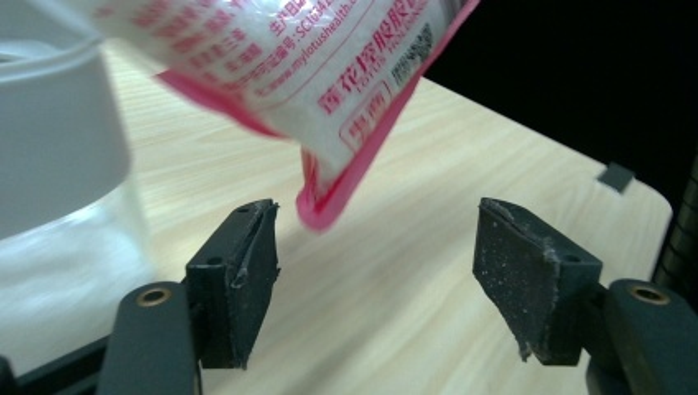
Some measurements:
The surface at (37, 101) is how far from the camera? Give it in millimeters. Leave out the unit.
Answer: 74
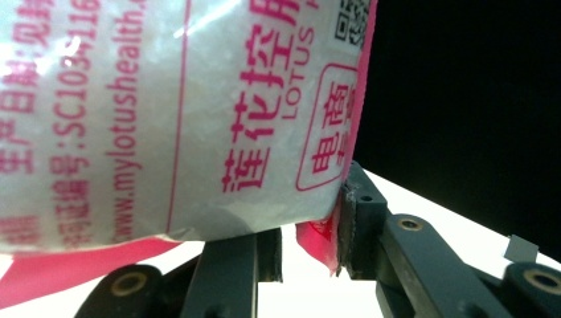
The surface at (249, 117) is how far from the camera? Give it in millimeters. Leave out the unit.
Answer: 53
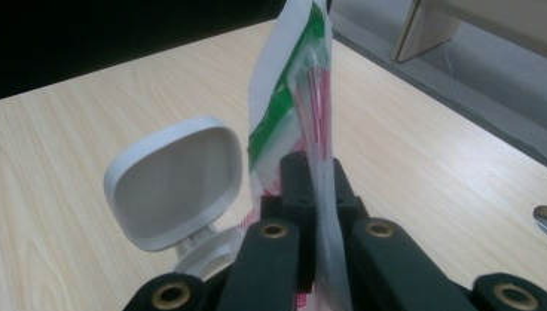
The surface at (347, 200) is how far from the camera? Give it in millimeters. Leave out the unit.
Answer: 84
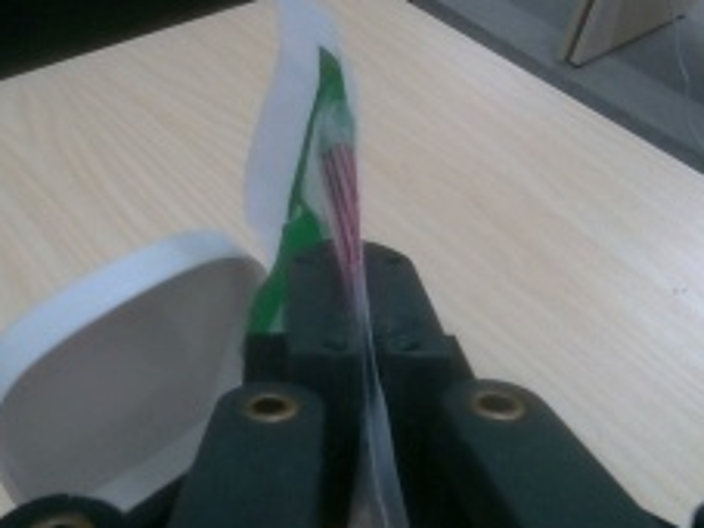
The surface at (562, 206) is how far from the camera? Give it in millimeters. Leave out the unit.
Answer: 439
